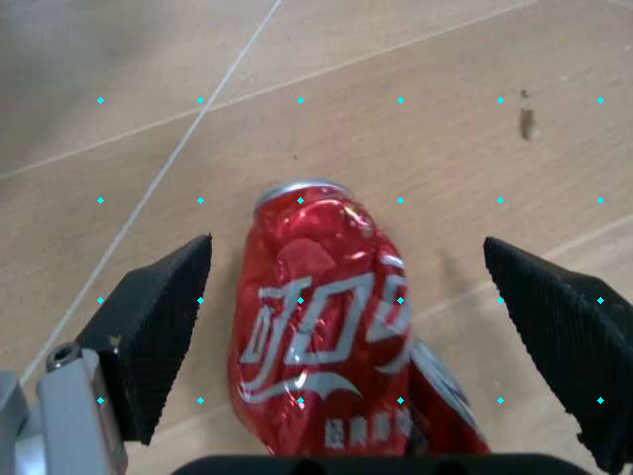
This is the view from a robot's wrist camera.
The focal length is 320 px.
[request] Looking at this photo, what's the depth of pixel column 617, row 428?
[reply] 7.1 cm
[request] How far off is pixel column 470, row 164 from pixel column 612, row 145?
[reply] 8.9 cm
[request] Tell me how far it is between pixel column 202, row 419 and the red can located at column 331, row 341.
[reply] 7.5 cm
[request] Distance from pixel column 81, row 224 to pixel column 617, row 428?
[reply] 24.1 cm
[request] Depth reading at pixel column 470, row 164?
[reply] 19.2 cm
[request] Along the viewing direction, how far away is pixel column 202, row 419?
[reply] 14.6 cm
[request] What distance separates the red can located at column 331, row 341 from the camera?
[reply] 11.3 cm
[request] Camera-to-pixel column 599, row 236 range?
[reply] 17.1 cm
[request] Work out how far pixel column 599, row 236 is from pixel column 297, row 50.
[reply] 20.8 cm
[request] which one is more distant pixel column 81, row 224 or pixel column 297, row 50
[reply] Pixel column 297, row 50
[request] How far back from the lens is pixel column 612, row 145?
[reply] 19.3 cm
